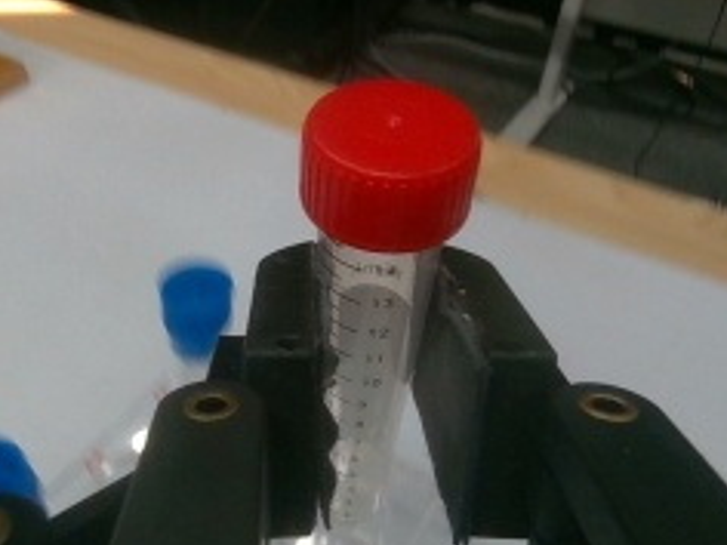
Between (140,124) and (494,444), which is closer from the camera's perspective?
(494,444)

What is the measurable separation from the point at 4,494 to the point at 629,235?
38.0 cm

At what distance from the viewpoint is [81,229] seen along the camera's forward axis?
0.330 metres

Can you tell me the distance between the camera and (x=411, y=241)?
0.069 meters

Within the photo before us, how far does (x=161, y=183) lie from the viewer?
36.3cm

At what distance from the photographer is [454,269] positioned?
0.300 ft

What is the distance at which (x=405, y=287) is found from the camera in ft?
0.257

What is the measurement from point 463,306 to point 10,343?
9.89 inches

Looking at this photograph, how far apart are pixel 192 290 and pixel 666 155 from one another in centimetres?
165.5

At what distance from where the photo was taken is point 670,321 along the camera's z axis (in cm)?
31.5

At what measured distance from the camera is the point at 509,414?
0.076 m

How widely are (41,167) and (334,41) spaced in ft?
4.837

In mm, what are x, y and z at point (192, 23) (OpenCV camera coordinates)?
(-400, -583, 1527)

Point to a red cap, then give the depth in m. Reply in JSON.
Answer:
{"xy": [386, 158], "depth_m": 0.064}

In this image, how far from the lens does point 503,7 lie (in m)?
2.102

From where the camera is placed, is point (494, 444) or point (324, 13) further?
point (324, 13)

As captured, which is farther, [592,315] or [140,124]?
[140,124]

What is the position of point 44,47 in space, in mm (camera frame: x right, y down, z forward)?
(-235, -166, 472)
